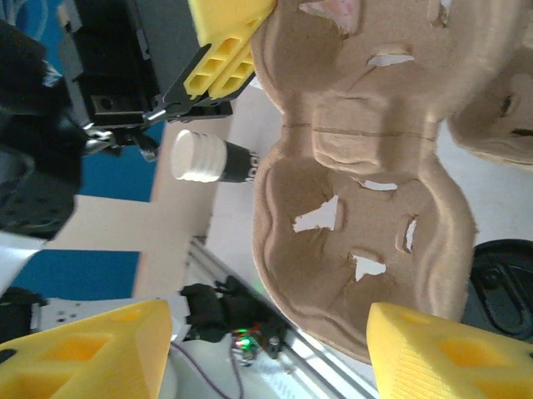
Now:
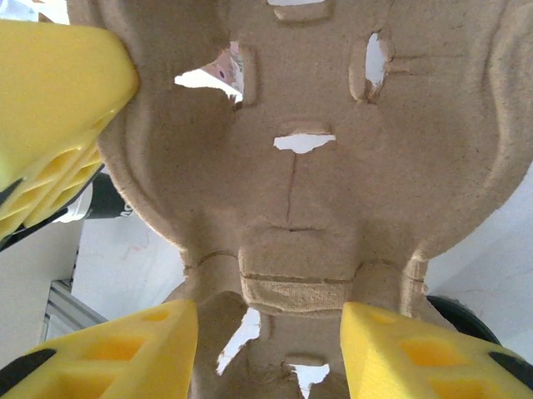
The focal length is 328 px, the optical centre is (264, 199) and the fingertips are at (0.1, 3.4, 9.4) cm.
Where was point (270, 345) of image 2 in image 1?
[342, 237]
